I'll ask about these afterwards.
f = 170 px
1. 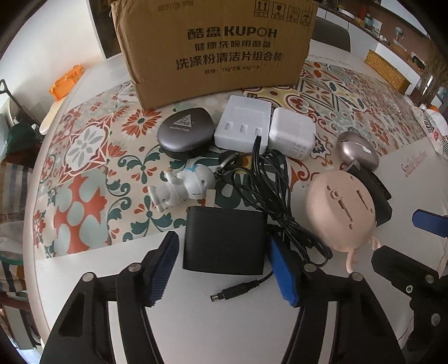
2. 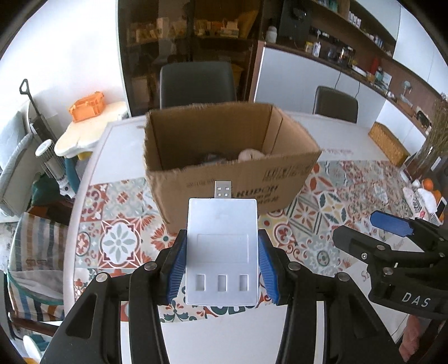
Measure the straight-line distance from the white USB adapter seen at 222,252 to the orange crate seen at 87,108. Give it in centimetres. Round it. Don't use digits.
One hundred forty-seven centimetres

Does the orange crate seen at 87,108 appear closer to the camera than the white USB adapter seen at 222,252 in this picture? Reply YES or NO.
NO

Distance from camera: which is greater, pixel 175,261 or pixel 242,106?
Pixel 242,106

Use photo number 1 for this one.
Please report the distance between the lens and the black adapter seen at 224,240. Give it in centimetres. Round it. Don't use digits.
Ten centimetres

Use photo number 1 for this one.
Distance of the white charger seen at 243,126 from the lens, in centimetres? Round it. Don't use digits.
Fifteen centimetres

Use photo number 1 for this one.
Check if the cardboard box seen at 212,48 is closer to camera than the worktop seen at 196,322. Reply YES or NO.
NO

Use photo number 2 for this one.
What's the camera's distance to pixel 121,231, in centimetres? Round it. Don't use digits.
Twenty-seven centimetres

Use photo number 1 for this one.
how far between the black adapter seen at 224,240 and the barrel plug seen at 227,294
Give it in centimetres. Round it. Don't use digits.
Four centimetres

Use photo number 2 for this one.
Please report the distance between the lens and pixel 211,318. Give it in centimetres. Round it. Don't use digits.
Twenty centimetres

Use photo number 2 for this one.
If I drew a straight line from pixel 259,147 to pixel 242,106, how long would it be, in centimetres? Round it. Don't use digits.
Twelve centimetres

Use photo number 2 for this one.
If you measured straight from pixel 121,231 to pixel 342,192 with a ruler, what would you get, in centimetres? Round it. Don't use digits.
Fifty-two centimetres

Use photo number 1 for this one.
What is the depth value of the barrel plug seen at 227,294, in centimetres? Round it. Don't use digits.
Eleven centimetres

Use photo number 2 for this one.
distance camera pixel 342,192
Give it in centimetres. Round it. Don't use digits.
Thirty-seven centimetres

